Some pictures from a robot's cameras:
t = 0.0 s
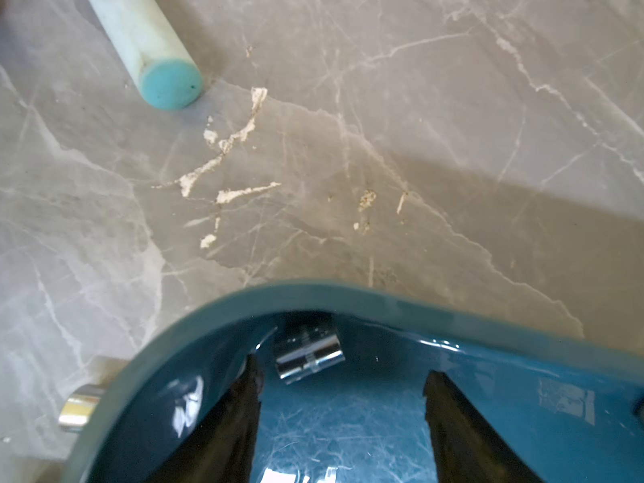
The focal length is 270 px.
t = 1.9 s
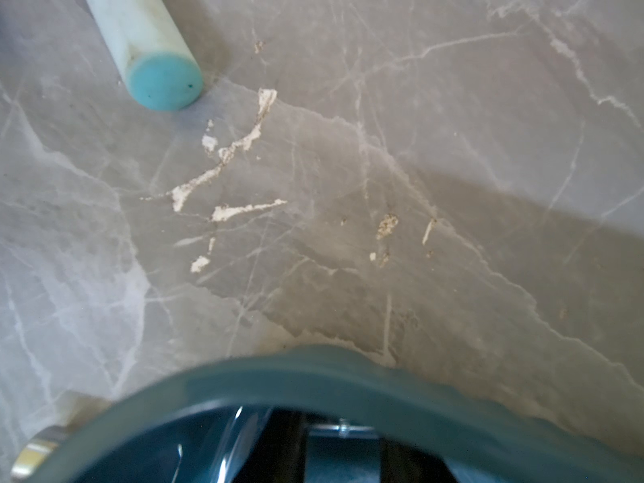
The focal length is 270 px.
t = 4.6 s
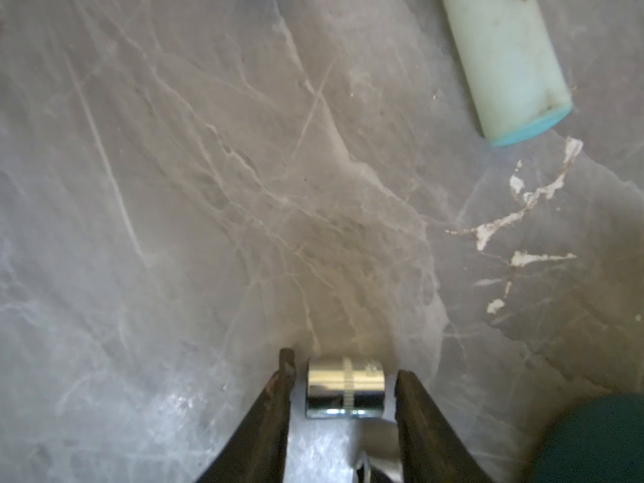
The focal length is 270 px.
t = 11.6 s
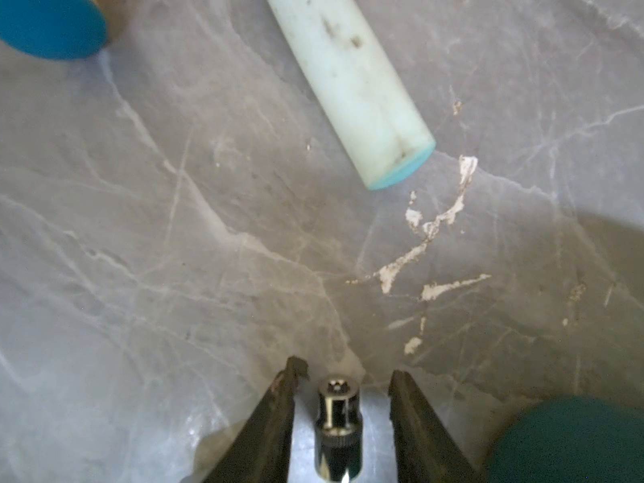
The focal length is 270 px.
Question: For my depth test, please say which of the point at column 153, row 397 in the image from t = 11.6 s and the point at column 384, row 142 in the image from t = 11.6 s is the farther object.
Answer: The point at column 153, row 397 in the image from t = 11.6 s.

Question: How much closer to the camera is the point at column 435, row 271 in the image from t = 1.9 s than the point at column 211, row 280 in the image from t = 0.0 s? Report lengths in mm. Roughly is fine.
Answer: 25 millimetres.

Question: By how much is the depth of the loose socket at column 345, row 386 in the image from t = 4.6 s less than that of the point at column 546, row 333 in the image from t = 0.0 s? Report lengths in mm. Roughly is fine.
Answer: 26 millimetres.

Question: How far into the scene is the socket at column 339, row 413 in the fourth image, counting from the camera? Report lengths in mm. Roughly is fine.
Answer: 88 millimetres.

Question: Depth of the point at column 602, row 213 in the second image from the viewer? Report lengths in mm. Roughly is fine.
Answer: 96 millimetres.

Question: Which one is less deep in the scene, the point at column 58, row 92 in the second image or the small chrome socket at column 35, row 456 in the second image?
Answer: The small chrome socket at column 35, row 456 in the second image.

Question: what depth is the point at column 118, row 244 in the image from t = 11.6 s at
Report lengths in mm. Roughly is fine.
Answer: 93 millimetres.

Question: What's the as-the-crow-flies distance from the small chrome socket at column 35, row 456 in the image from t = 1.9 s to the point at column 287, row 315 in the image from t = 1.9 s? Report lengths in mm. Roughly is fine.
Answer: 90 millimetres.

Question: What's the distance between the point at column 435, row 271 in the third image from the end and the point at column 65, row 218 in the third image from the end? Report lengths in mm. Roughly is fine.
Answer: 145 millimetres.

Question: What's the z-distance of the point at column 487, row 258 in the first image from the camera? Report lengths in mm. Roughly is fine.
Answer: 119 millimetres.

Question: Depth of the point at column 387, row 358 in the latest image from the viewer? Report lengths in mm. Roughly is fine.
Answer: 102 millimetres.

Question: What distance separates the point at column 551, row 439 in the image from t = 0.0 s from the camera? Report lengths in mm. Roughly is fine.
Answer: 112 millimetres.

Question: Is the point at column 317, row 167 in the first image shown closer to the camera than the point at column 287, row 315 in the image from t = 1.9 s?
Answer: No.

